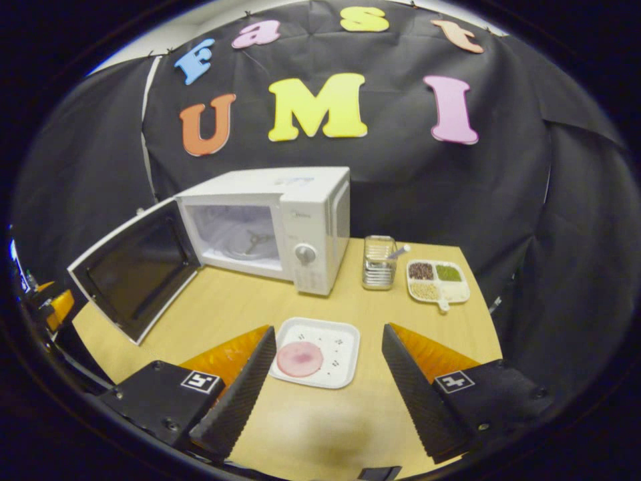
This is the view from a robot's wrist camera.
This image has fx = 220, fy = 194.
Which is further into the scene, the spot at pixel (236, 251) or the spot at pixel (206, 329)?
Answer: spot at pixel (236, 251)
Find the depth of the spot at pixel (248, 395). I need it in inches. Round it.
Answer: 3
What's the depth to the spot at pixel (350, 276) (inches)? Round it.
Answer: 21
Between the spot at pixel (248, 123) and the spot at pixel (300, 191), what's closest to the camera?
Answer: spot at pixel (300, 191)
how far is the spot at pixel (206, 329) from the spot at pixel (300, 191) in real life
I need it in inches. Round it.
Answer: 15
Depth estimate for the spot at pixel (211, 299), please. I need it in inches. Round it.
Answer: 18
Estimate how far the spot at pixel (236, 251) lies from the spot at pixel (248, 123) in the physical scene. I need it in inches. Round it.
Answer: 21
how far away is the spot at pixel (350, 276) from the spot at pixel (211, 299)
I need it in inches. Round it.
Answer: 14
